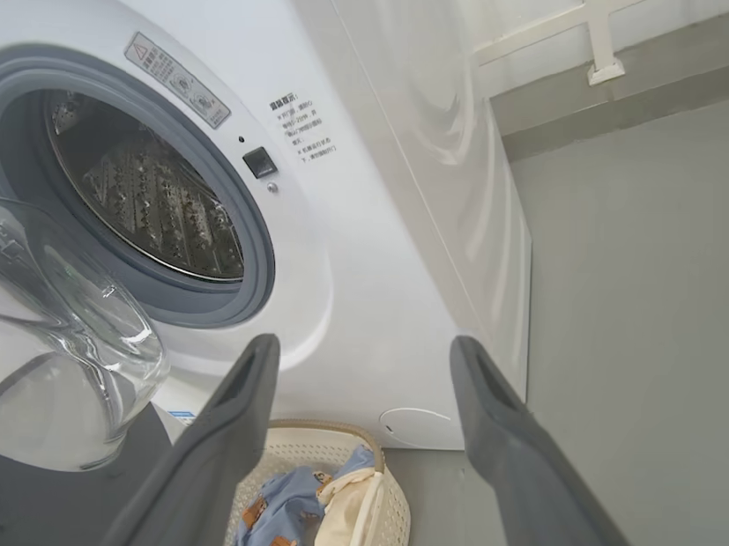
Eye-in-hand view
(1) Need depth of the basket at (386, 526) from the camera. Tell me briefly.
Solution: 0.451 m.
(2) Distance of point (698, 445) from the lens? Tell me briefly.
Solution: 0.452 m from the camera.
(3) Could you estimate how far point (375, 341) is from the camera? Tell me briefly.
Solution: Looks like 0.428 m.
